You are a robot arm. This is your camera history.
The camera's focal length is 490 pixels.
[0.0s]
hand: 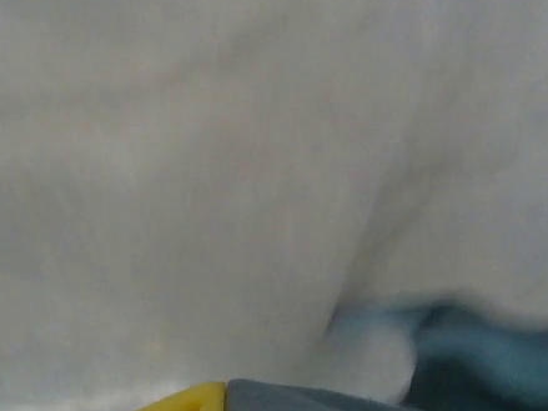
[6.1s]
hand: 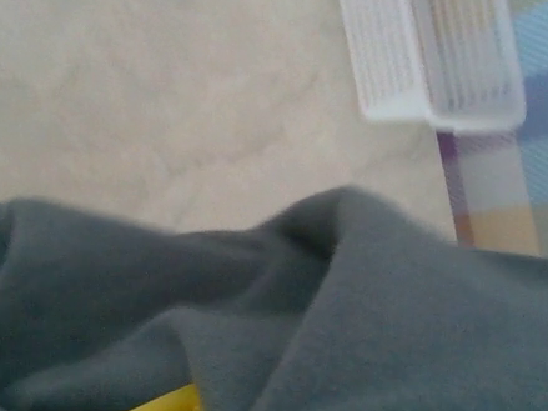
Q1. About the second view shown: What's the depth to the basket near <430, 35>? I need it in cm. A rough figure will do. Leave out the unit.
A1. 74

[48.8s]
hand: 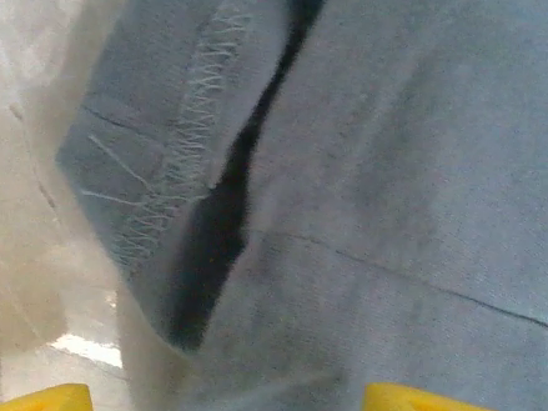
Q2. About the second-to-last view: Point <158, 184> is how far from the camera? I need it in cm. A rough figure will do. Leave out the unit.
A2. 41

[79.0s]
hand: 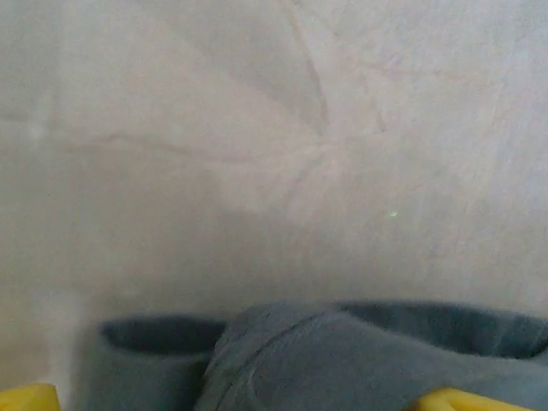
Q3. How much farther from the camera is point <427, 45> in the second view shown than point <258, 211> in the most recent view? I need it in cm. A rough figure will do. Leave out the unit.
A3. 63

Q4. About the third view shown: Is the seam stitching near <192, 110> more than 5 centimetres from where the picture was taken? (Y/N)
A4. Y

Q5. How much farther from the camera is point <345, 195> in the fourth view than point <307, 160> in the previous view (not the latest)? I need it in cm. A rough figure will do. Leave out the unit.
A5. 2

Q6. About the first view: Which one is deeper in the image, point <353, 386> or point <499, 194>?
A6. point <499, 194>

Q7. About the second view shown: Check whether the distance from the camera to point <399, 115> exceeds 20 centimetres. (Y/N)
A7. Y

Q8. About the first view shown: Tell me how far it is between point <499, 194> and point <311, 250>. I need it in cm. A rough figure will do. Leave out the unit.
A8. 22

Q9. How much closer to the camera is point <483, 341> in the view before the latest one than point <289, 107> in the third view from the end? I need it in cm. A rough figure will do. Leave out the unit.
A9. 41

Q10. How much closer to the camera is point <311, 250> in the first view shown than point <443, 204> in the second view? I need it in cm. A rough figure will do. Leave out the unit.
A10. 41

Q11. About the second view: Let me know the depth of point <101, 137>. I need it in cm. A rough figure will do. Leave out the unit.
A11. 38

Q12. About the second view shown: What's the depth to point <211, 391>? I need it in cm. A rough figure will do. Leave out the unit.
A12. 8

